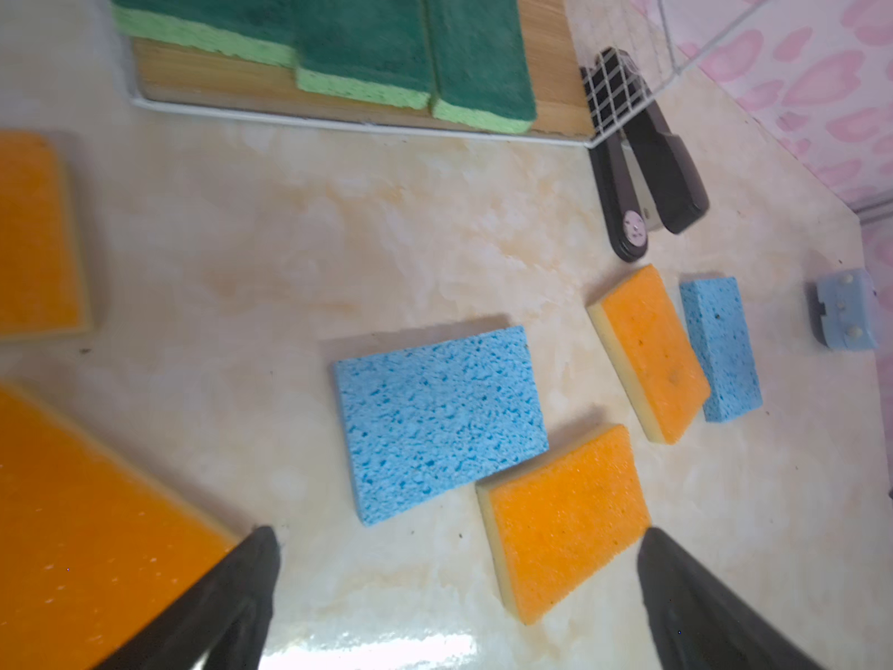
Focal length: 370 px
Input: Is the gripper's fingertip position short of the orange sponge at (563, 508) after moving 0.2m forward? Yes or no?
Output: no
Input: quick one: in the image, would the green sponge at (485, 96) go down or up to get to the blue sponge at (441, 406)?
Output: down
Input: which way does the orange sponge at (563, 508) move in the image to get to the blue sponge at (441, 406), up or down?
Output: up
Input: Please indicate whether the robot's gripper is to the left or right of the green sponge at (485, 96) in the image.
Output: left
